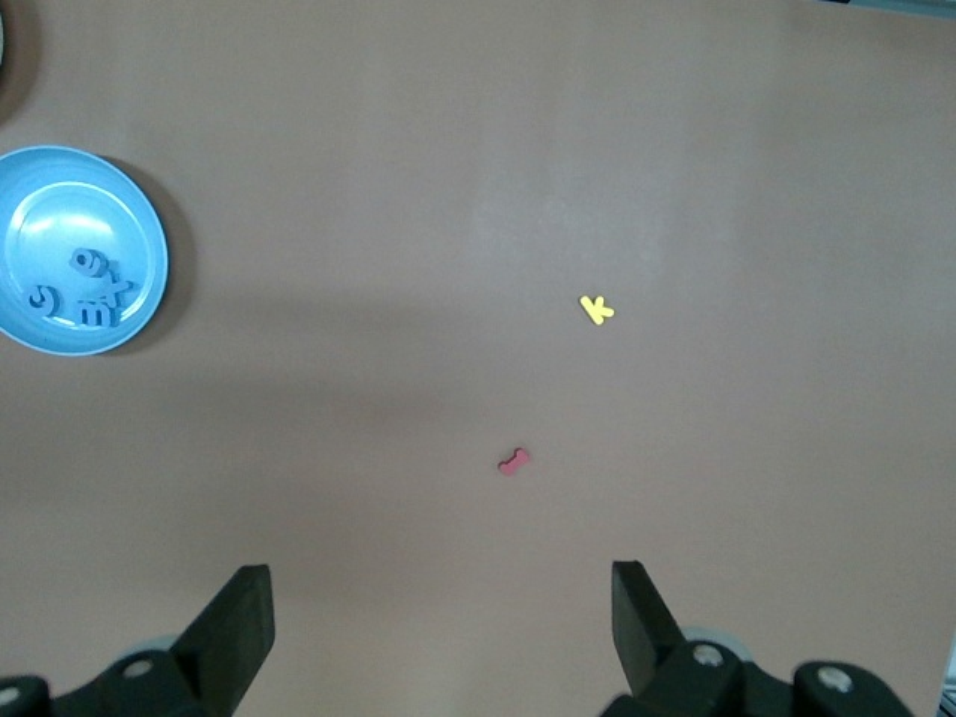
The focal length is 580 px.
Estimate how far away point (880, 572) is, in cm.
65.8
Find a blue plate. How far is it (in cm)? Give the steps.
Position in the image: (84, 260)
Opposite edges: (84, 153), (84, 354)
Apparent size = 354 − 153 = 201 px
True size ≈ 19.3 cm
Depth = focal length × true size ÷ apparent size = 580 × 19.3 ÷ 201 = 55.7 cm
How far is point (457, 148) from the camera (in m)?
0.571
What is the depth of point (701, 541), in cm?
64.5
